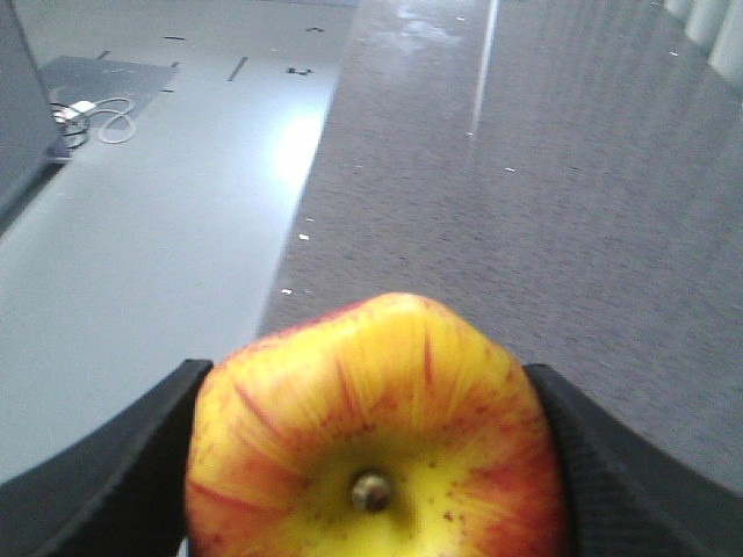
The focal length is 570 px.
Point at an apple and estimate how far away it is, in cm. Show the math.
Pixel: (373, 429)
Edge pixels: (194, 425), (547, 425)
Size in the image = 547 − 194 = 353 px
Physical size ≈ 6.0 cm
Depth = focal length × physical size / size in the image = 570 × 6.0 / 353 = 9.7 cm
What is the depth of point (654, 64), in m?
1.033
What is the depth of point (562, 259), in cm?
64.0
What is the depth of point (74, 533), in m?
0.066
